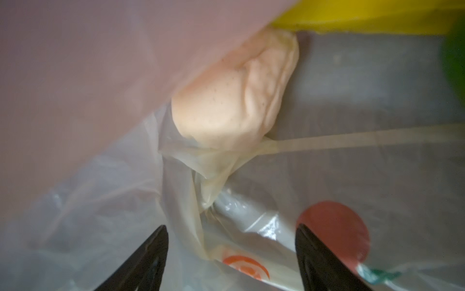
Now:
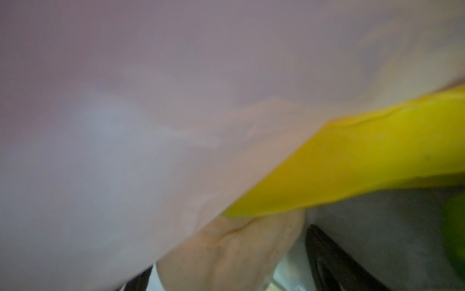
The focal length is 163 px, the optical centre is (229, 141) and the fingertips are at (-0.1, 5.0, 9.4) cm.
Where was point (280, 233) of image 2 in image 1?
[286, 55]
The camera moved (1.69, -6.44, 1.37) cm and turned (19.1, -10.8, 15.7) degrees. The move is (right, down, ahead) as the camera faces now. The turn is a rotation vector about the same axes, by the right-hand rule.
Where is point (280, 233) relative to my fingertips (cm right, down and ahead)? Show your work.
Same point in image 1: (286, 55)
Lens distortion: small, but non-square pixels can throw off triangulation
Depth ≈ 8.4 cm
Right of the camera ≈ 2.6 cm
Down from the camera ≈ 4.4 cm
Offset = (right, down, depth) − fingertips = (2.6, 4.4, 8.4) − (-0.1, 5.0, 9.4) = (2.7, -0.6, -1.0) cm
Between the fingers? maybe
